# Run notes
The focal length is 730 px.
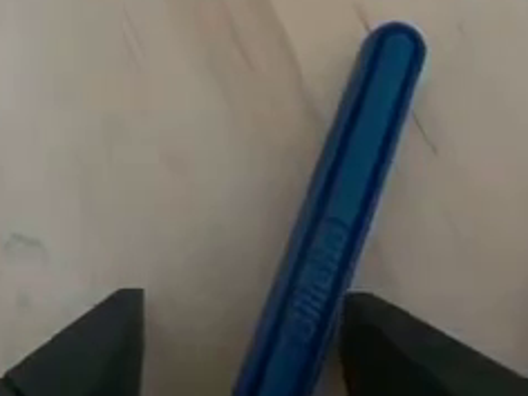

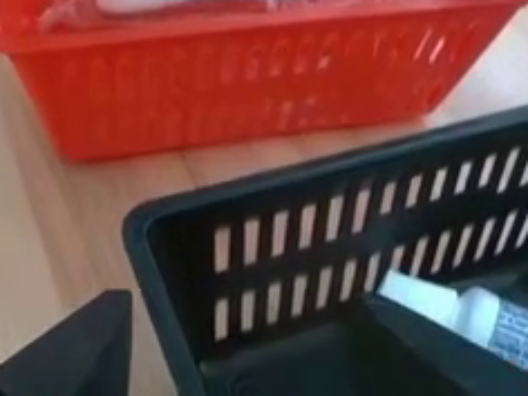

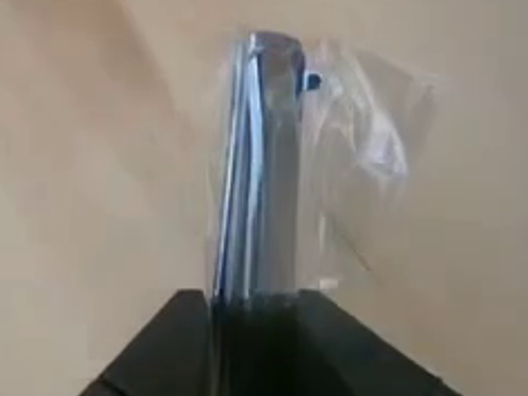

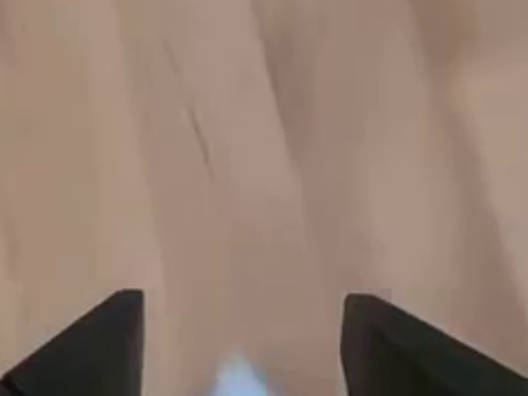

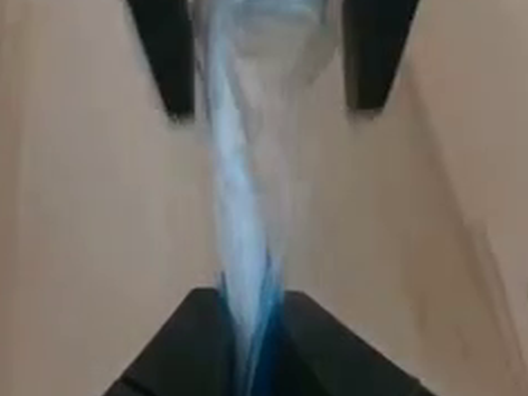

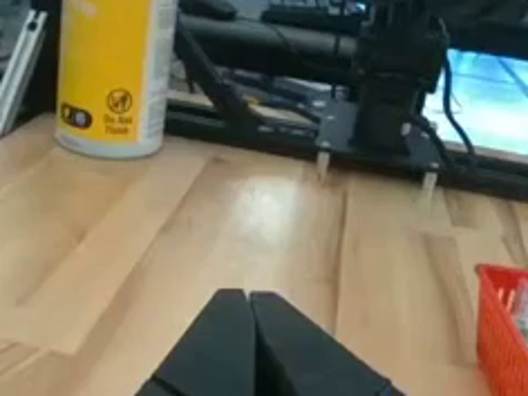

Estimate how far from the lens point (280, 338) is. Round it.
9 centimeters
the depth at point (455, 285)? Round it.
55 centimeters
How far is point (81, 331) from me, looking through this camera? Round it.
41 centimeters
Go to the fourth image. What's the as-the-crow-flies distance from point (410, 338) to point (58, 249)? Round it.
16 centimeters
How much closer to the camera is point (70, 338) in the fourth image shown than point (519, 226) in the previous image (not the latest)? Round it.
12 centimeters
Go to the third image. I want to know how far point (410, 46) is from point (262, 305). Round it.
8 centimeters
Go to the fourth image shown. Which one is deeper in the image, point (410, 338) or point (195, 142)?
point (195, 142)
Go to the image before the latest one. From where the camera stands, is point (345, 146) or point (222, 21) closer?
point (222, 21)
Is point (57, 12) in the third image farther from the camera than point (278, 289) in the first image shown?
yes
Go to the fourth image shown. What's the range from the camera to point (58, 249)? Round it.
23 centimeters
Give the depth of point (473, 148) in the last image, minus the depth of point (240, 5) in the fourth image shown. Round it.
59 centimeters
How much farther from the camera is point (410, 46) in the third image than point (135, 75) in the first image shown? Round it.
4 centimeters
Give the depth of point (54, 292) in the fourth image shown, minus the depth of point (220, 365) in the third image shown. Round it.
13 centimeters
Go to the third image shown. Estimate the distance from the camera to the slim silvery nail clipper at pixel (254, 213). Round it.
11 centimeters
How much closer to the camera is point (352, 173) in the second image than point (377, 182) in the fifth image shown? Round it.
5 centimeters
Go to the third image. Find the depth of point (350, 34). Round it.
16 centimeters
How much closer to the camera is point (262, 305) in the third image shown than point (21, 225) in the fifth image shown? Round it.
10 centimeters
